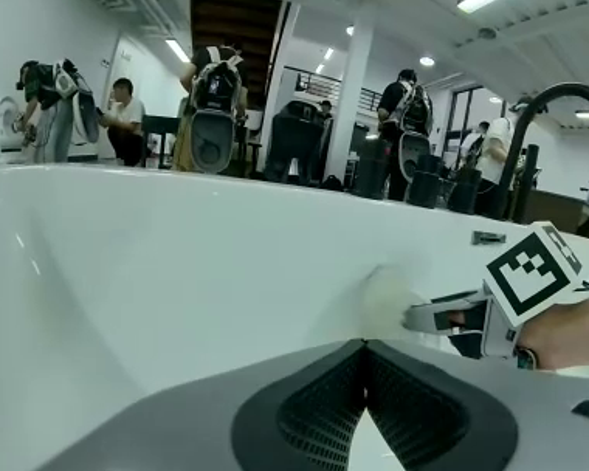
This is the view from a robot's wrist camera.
**how far away is the tub at (174, 259) from the camera in this shot**
11.1 inches.

**In terms of depth, which comes first from the camera: the point at (538, 248) or the point at (440, 287)?**
The point at (538, 248).

**What depth would a depth sensor at the camera report for the point at (448, 231)?**
12.3 inches.

**how far between the tub at (174, 259) and the point at (538, 248)**
14.4 inches.

**What's farther from the viewpoint: the point at (275, 155) or the point at (471, 182)?**
The point at (275, 155).

